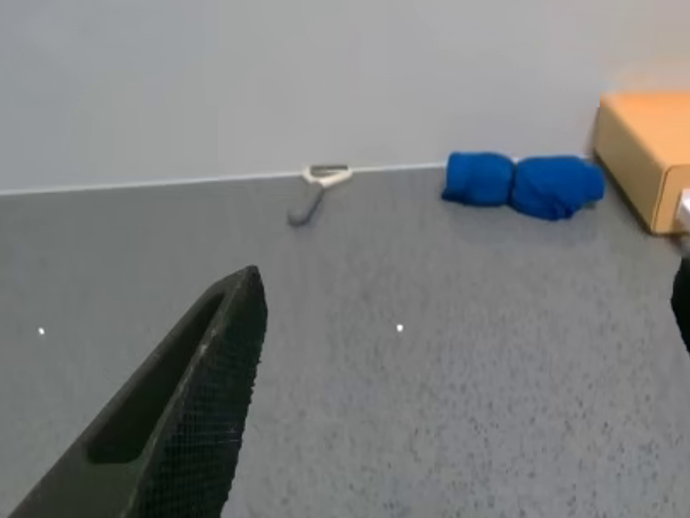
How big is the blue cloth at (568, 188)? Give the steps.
Actual size ≈ 9.6 cm
Opposite edges: (513, 188), (603, 188)
Size in pixels = 603 - 513 = 90 px
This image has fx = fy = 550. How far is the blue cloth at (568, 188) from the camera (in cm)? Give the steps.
Depth = focal length · actual size / size in pixels = 550 · 9.6 / 90 = 58.7 cm
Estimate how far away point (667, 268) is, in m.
0.517
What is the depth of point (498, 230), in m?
0.582
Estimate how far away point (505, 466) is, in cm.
35.2
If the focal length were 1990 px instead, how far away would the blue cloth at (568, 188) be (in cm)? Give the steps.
Depth = focal length · actual size / size in pixels = 1990 · 9.6 / 90 = 212.3 cm
